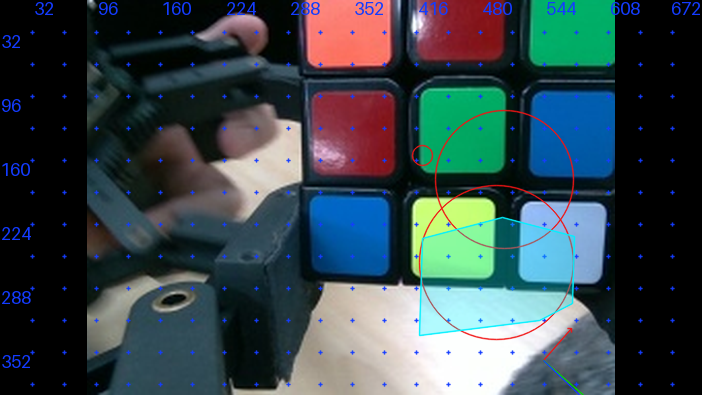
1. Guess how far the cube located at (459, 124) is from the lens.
75 mm.
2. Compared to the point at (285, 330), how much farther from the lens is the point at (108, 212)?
72 mm.
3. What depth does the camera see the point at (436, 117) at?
75 mm.
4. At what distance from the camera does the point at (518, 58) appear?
72 mm.
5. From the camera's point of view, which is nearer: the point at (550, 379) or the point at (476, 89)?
The point at (476, 89).
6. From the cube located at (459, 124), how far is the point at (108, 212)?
122 mm.
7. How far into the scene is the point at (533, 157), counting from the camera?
74 mm.
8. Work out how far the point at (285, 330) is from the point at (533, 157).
52 mm.
